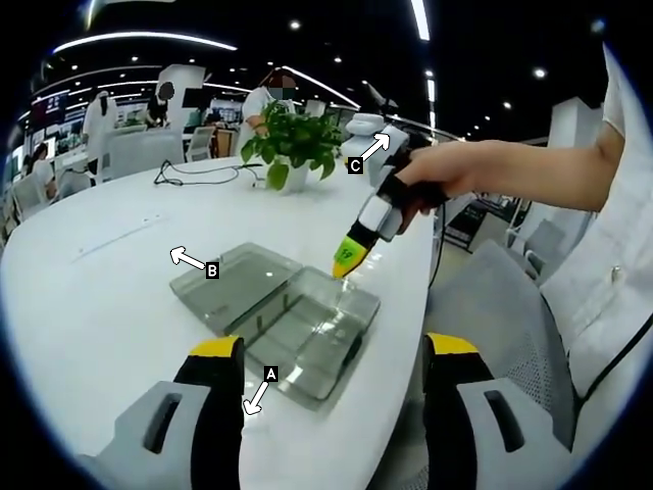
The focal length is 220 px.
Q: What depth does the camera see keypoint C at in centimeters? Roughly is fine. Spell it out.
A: Twenty-two centimetres.
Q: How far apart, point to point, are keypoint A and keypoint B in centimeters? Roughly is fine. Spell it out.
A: Thirty centimetres.
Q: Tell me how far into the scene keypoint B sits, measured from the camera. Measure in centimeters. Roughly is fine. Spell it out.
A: Thirty-two centimetres.
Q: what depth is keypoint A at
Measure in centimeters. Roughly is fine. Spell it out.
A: Fifteen centimetres.
